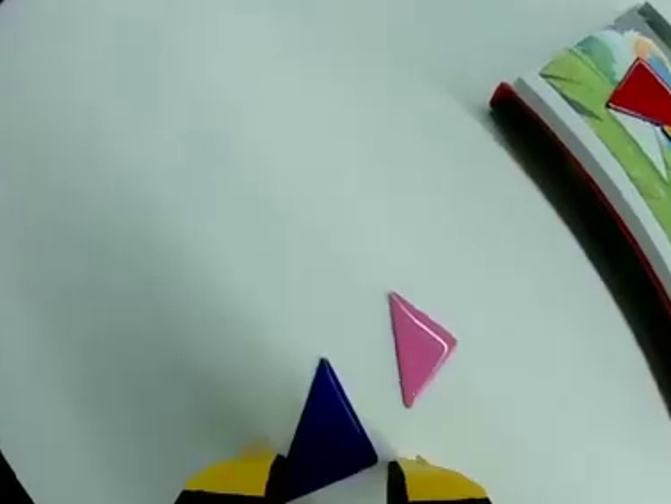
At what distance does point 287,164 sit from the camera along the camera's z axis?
136 millimetres

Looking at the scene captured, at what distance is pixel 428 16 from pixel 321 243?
0.401ft

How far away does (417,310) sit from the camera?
0.126m

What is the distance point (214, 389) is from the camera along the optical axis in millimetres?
121

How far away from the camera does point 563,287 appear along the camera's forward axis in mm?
128

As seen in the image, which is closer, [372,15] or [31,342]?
[31,342]

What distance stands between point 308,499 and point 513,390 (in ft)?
0.278

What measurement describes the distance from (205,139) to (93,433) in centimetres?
12.8

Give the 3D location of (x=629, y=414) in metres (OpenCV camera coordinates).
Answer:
(0.131, 0.068, 0.118)

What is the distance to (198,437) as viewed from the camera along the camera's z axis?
4.63 inches

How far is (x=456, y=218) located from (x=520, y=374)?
0.063m

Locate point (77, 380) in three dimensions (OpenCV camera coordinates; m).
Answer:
(-0.106, 0.050, 0.121)

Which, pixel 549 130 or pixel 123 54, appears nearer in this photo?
pixel 549 130

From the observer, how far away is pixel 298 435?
0.118m

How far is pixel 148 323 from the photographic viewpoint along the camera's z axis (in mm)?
125

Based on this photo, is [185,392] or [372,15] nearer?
[185,392]

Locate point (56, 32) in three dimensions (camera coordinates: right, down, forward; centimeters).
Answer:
(-17.3, -14.3, 15.7)

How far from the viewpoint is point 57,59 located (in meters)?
0.152

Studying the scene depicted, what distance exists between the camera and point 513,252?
0.130 meters

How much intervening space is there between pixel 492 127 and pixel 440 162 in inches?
1.20

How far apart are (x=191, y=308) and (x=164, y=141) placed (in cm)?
7.0
